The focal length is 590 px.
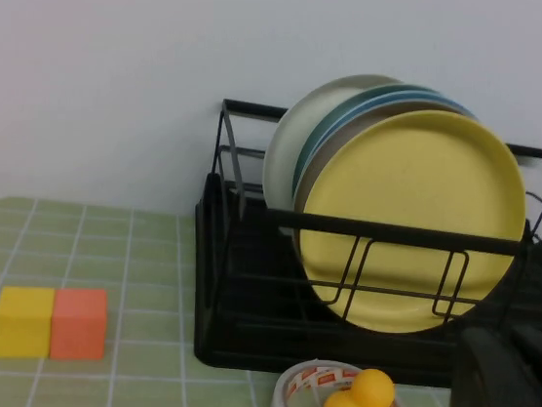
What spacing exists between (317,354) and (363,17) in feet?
1.22

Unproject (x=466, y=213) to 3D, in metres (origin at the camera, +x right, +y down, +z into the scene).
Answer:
(0.175, 0.009, 0.529)

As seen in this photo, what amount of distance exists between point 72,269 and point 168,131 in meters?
0.20

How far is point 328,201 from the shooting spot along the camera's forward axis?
50.7cm

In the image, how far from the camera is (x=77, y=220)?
640mm

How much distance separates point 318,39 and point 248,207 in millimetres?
305

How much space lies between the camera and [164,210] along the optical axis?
0.70 meters

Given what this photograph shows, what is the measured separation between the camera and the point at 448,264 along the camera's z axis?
496 mm

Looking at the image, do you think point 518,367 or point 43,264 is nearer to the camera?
point 518,367

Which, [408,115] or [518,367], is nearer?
[518,367]

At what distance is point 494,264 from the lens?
510mm

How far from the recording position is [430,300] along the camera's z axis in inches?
20.29

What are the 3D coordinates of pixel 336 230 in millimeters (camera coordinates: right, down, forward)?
(47, 20, 420)

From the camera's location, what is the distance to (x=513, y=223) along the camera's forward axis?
0.52 metres

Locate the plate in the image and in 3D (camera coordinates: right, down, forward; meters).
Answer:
[412,215], at (0.127, 0.011, 0.527)

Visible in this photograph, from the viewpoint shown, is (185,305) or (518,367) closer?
(518,367)

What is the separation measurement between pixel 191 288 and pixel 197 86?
22.8 centimetres

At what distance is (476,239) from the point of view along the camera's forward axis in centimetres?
44.1
